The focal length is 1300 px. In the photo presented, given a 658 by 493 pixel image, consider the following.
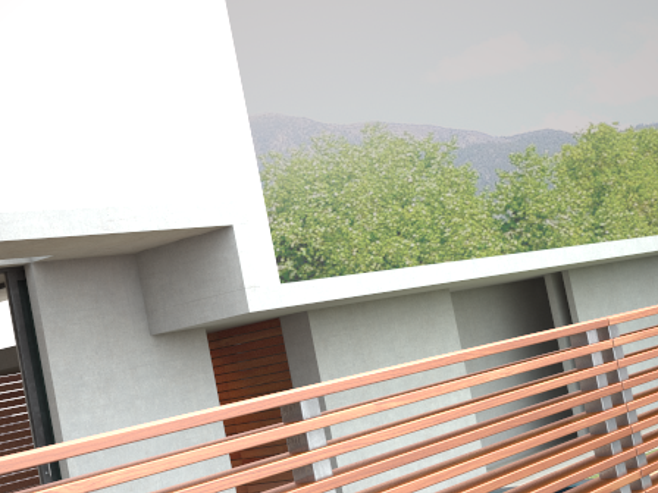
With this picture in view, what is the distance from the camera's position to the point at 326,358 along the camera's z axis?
1650 centimetres

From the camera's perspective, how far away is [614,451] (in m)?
4.97

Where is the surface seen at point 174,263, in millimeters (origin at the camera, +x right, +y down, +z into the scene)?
(-1661, 184, 13939)

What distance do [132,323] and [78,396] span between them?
114cm

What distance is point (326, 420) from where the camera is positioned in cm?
364

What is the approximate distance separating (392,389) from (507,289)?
6256mm

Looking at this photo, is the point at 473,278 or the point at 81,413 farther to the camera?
the point at 473,278

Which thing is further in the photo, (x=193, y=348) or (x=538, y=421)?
(x=538, y=421)

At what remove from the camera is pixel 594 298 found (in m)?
22.4

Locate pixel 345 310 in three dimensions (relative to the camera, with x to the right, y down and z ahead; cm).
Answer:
(22, 84, 1699)

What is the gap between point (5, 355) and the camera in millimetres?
15793

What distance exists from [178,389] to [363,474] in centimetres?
1087

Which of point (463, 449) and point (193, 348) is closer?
point (193, 348)

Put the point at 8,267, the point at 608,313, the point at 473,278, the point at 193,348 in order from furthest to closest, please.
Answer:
the point at 608,313
the point at 473,278
the point at 193,348
the point at 8,267

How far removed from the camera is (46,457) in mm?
2873

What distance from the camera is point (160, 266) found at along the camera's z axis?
554 inches

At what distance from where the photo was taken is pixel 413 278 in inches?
618

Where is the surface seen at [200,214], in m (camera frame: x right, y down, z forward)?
(-1.29, -0.31, 13.04)

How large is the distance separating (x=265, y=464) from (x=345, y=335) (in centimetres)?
1348

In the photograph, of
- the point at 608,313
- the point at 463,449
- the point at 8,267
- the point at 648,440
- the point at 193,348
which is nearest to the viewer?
the point at 648,440

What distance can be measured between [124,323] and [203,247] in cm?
124

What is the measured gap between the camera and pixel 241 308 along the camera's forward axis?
13376 mm

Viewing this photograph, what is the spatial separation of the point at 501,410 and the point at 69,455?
19713 millimetres
